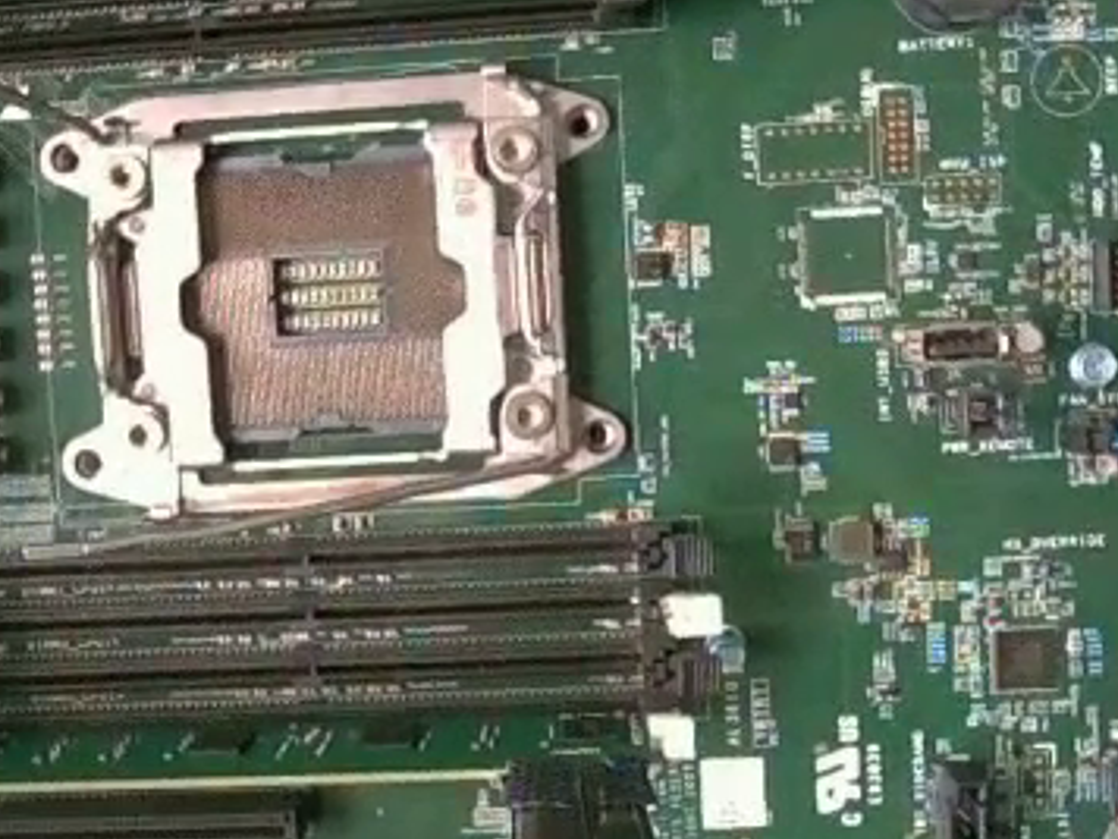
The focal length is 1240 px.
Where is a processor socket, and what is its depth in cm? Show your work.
Pixel: (328, 262)
Edges: (94, 307), (561, 278)
Apparent size = sqrt((561 - 94)^2 + (307 - 278)^2) = 468 px
Physical size ≈ 8.3 cm
Depth = focal length * physical size / apparent size = 1240 * 8.3 / 468 = 22.0 cm
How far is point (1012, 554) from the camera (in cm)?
22.1
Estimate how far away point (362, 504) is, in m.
0.219
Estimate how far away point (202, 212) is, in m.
0.222
